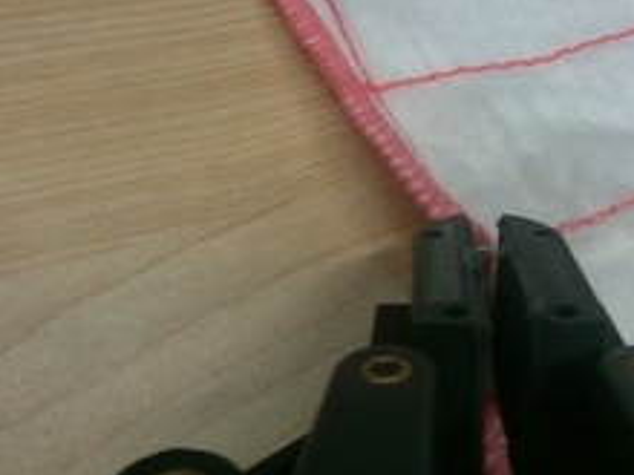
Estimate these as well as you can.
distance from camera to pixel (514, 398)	7.8 centimeters
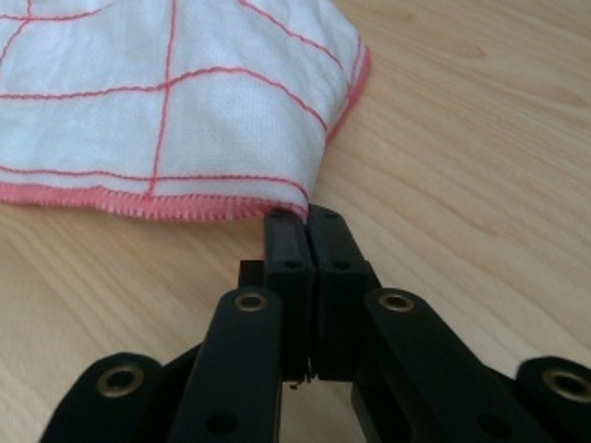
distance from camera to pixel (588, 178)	17.2 centimeters
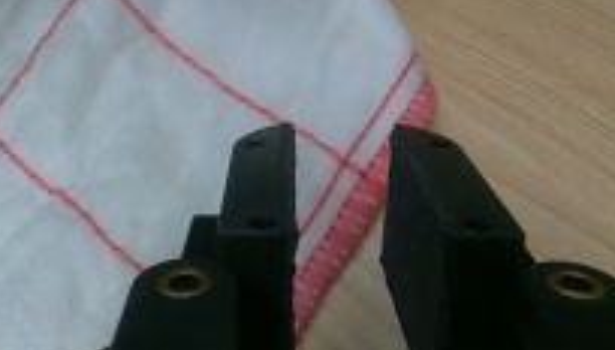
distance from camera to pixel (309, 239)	14.5 centimeters
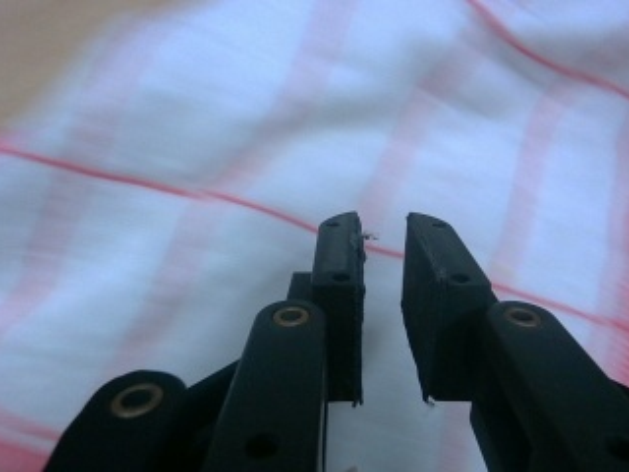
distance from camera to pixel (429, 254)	8.1 centimeters
